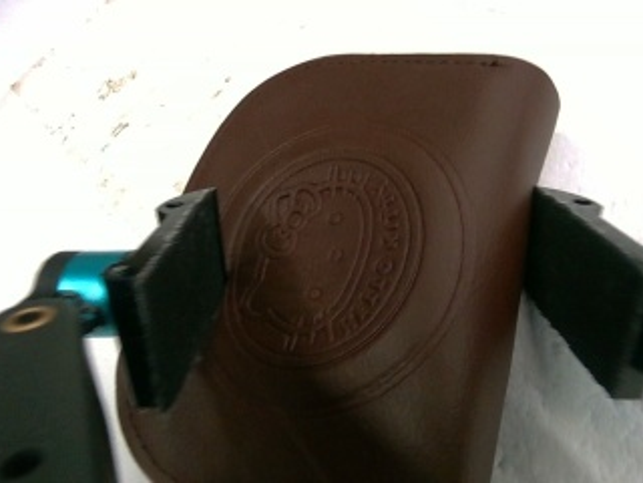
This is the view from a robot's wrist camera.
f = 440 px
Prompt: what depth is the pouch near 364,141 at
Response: Maybe 9.6 centimeters.

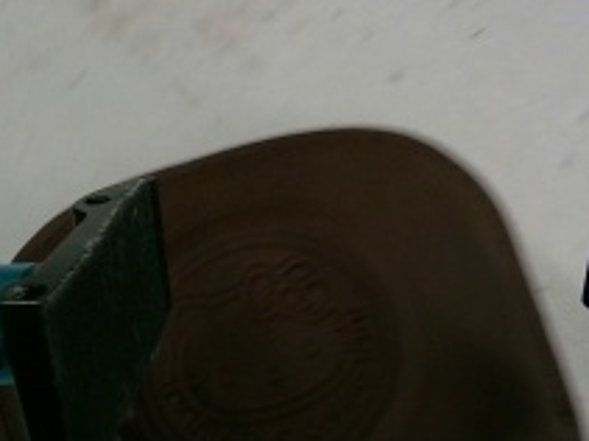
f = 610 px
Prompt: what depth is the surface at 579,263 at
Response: Maybe 14.9 centimeters.

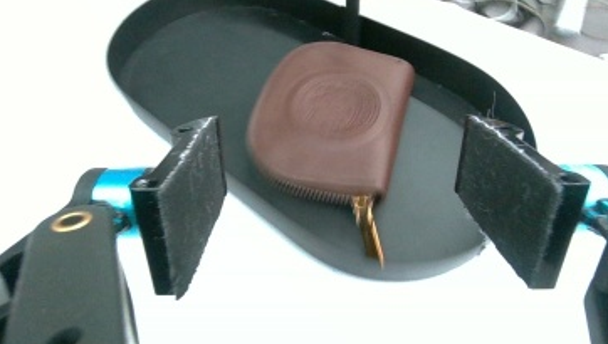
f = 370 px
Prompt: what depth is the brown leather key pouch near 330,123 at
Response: Maybe 20.1 centimeters.

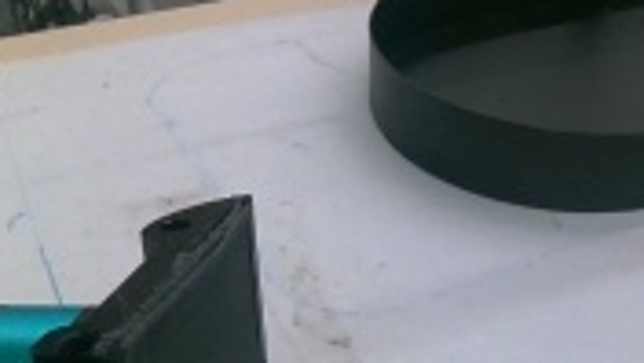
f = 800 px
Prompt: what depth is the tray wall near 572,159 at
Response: Maybe 24.7 centimeters.

